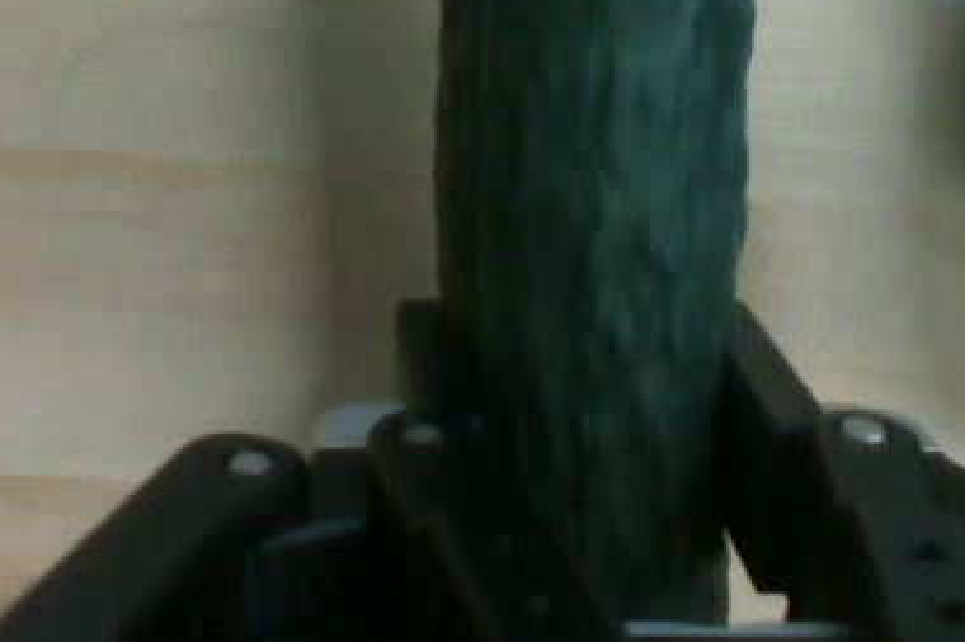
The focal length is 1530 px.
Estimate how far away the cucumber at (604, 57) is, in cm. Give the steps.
Physical span: about 3.1 cm
Endpoints: (440, 53), (747, 61)
Apparent span = sqrt((747 - 440)^2 + (61 - 53)^2) = 307 px
Depth = focal length * physical span / apparent span = 1530 * 3.1 / 307 = 15.4 cm
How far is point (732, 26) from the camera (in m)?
0.15
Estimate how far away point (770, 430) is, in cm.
14.2
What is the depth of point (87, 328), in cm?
22.9
